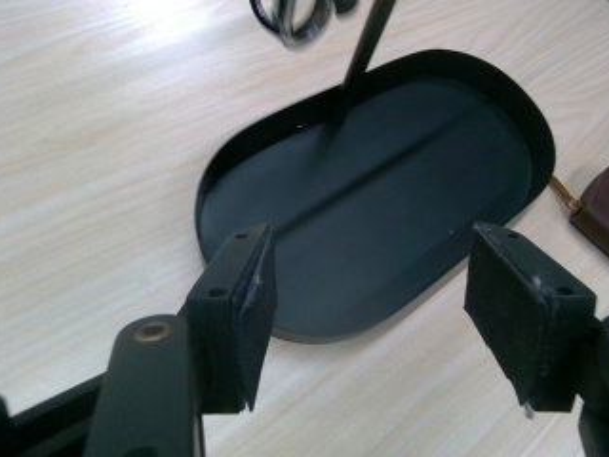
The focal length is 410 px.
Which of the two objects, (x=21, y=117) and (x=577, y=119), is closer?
(x=21, y=117)

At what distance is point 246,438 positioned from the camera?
225mm

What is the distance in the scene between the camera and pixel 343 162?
1.009 feet

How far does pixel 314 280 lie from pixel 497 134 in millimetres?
212

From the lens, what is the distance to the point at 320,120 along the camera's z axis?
1.043ft

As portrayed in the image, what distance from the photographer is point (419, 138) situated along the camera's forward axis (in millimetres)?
328

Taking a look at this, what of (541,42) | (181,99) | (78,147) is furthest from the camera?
(541,42)

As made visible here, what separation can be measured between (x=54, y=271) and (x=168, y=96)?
5.69 inches

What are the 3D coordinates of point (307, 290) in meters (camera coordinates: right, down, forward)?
(0.002, 0.039, 0.264)

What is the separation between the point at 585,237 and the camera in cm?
31.8

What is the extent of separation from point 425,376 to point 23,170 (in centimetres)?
28.3

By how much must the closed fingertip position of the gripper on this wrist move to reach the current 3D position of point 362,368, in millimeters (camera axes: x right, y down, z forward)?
(18, 78, 137)

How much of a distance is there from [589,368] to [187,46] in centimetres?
34.5

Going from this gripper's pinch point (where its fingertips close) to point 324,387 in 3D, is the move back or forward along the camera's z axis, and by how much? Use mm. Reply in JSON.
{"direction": "forward", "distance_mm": 129}

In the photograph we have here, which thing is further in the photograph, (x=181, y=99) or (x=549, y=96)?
(x=549, y=96)

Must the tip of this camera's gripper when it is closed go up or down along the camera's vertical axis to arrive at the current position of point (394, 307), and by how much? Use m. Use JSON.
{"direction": "down", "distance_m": 0.042}

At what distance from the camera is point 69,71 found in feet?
1.00

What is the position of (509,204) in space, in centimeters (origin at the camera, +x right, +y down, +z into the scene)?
(16.2, -1.9, 31.6)

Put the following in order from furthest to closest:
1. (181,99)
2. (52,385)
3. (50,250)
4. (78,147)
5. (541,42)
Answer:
(541,42) > (181,99) > (78,147) > (50,250) > (52,385)

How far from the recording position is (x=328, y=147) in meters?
0.31

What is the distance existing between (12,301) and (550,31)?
0.54m

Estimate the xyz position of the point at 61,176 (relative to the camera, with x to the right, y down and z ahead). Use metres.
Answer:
(-0.153, -0.033, 0.272)

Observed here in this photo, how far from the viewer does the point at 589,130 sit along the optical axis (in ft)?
1.23

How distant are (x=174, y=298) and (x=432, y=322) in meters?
0.16

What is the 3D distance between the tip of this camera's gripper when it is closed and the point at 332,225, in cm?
17.3

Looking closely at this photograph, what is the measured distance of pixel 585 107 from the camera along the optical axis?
1.269ft

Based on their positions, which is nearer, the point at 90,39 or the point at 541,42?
the point at 90,39
